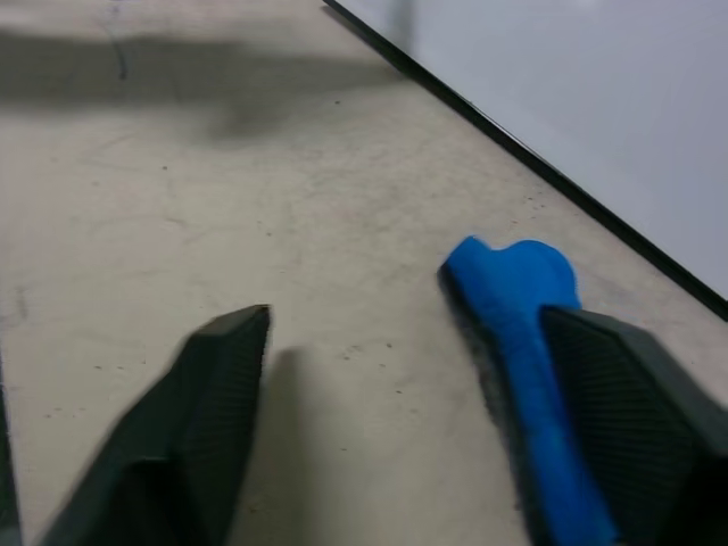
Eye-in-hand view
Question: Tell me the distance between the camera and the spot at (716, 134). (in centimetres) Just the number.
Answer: 13.1

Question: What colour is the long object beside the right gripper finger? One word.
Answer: Blue

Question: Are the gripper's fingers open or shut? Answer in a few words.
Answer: Open, spread apart

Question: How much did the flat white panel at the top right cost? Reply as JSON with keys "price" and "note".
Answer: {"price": null, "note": "The price can't be told from the photo."}

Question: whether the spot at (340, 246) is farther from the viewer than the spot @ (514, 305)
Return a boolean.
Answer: True

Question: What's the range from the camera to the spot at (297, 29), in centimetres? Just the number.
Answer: 25.0

